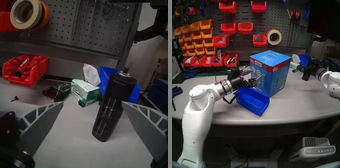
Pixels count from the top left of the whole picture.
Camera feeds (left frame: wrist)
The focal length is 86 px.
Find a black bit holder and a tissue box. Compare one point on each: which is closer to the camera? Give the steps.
Black bit holder: at (113, 107), depth ≈ 19.1 cm
Tissue box: at (86, 92), depth ≈ 34.0 cm
Depths: 19.1 < 34.0
Answer: black bit holder
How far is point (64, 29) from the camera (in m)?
0.35
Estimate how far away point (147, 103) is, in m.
0.51
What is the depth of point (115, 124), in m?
0.21
